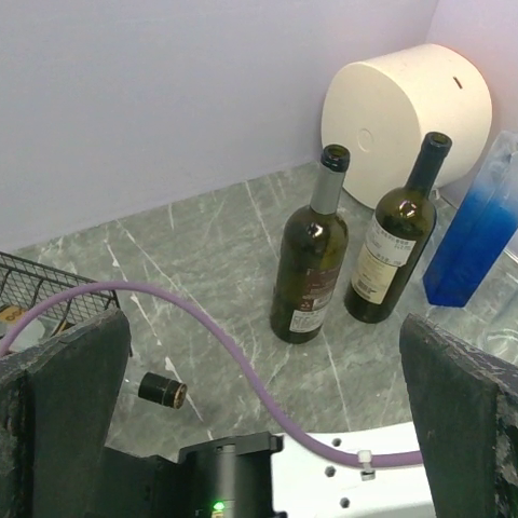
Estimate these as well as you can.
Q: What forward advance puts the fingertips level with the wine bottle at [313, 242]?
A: about 25.5 cm
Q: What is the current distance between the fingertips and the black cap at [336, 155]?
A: about 32.5 cm
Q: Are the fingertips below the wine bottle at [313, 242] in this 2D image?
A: yes
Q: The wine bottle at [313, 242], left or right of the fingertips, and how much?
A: 3.7 cm to the right
